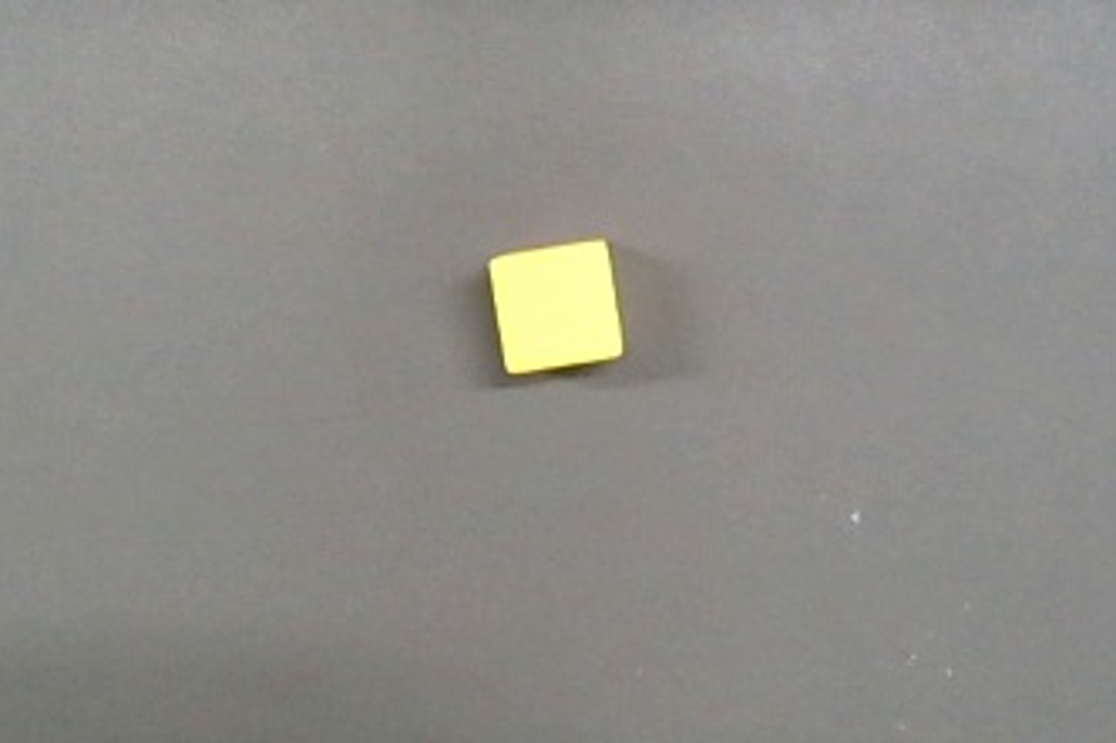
Q: What does the block near [559, 324] measure across (centimetres)?
A: 5.0
Q: Estimate the distance from the camera to the block near [559, 324]. Measure in centimetres.
A: 55.0
